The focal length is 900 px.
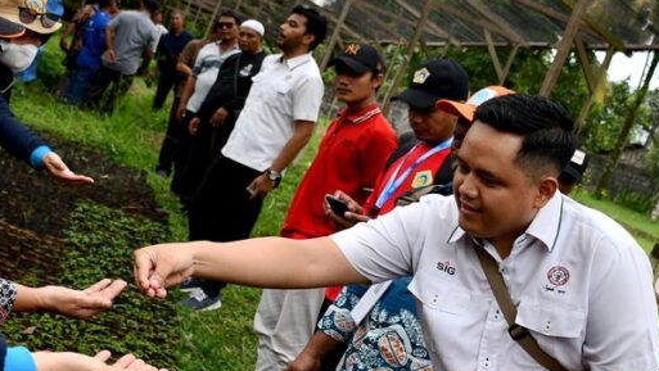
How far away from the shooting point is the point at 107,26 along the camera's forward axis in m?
11.7

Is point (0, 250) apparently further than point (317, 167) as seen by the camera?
Yes

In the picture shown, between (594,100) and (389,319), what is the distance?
32.2 ft

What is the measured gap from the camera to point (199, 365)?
5.08m

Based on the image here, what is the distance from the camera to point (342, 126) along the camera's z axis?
185 inches

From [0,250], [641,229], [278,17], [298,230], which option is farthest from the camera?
[641,229]

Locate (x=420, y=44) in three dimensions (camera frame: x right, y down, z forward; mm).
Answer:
(1884, -2904, 18593)

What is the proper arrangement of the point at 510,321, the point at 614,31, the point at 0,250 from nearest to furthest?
the point at 510,321, the point at 0,250, the point at 614,31

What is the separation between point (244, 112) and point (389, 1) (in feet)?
36.6

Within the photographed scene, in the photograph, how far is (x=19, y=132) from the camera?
3.42 metres

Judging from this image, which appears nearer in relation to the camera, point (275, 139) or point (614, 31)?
point (275, 139)

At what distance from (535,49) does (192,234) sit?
30.7 ft

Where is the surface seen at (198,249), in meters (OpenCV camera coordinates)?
(-0.34, 0.17, 2.36)

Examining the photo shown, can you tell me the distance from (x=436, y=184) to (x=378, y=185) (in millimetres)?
674

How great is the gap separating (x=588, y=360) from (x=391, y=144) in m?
2.32

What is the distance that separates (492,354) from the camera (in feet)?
7.94

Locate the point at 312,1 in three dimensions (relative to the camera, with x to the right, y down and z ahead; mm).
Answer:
(-324, -3623, 17910)

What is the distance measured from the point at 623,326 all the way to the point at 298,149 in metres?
3.55

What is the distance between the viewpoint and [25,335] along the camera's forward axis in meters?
4.59

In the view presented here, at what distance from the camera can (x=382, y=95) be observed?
2470 centimetres

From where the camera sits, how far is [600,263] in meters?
2.39

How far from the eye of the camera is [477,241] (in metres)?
2.47

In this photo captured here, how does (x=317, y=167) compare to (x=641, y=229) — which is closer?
(x=317, y=167)
